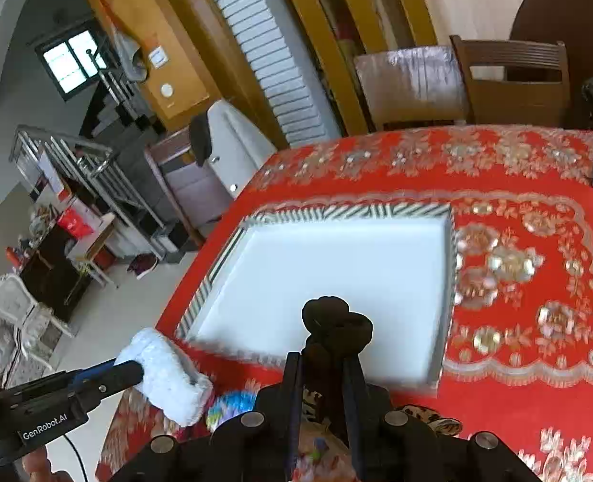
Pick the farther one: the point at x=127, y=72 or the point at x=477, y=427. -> The farther one is the point at x=127, y=72.
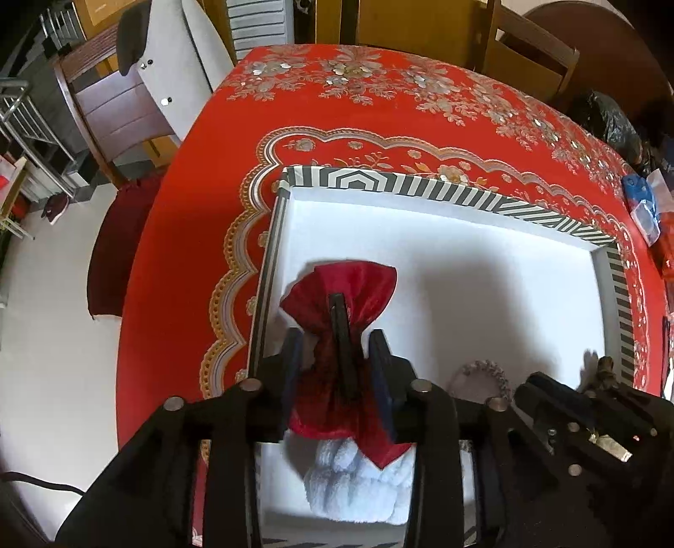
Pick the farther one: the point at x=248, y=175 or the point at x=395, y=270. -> The farther one is the point at x=248, y=175.
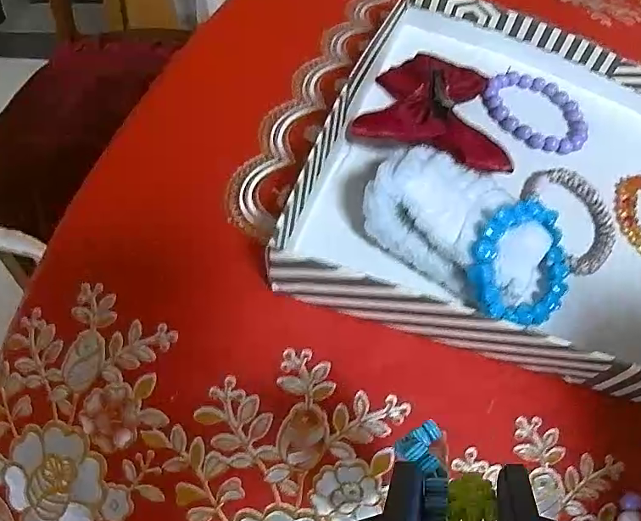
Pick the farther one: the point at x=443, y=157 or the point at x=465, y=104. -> The farther one is the point at x=465, y=104.
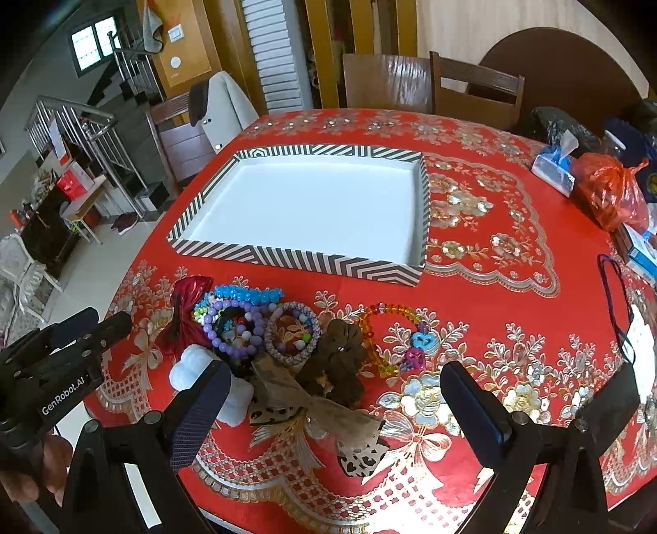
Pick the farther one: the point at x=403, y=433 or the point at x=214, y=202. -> The farther one is the point at x=214, y=202.
